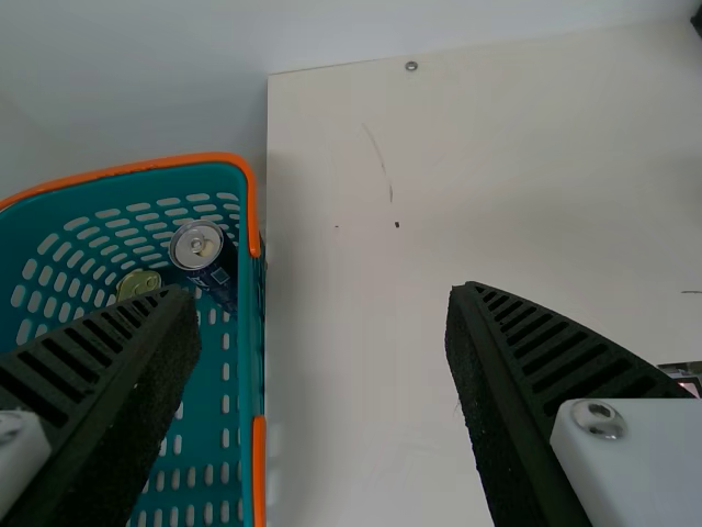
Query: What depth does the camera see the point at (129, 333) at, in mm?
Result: 96 mm.
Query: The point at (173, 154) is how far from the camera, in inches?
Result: 24.1 in.
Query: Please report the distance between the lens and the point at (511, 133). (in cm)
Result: 43.9 cm.
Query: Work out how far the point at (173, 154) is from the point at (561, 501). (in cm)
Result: 64.8 cm.
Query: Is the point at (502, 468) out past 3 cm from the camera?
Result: Yes.
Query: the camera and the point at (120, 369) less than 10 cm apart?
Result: Yes.
